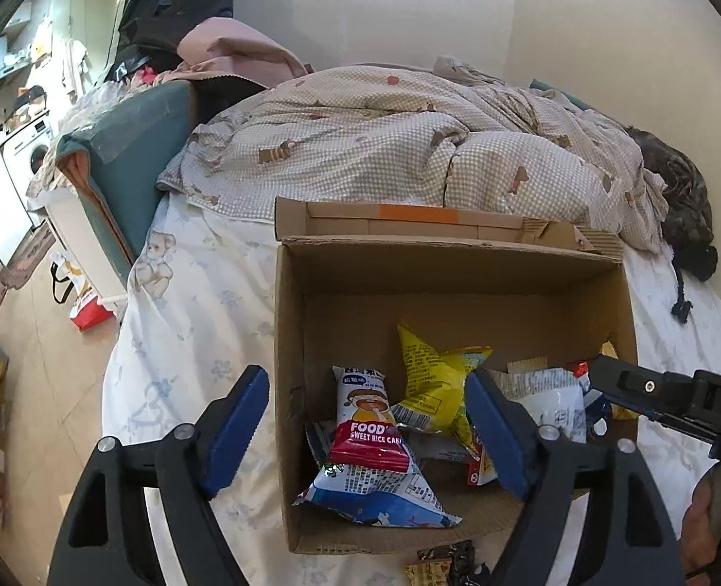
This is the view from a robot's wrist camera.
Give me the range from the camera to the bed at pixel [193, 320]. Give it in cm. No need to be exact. about 31 cm
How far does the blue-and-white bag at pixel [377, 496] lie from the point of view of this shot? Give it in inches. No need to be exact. about 6 in
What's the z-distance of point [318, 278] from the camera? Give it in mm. about 218 mm
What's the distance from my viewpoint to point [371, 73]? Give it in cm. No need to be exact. about 48 cm
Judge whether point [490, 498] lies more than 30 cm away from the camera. no
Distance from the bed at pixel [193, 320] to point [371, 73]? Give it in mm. about 549 mm
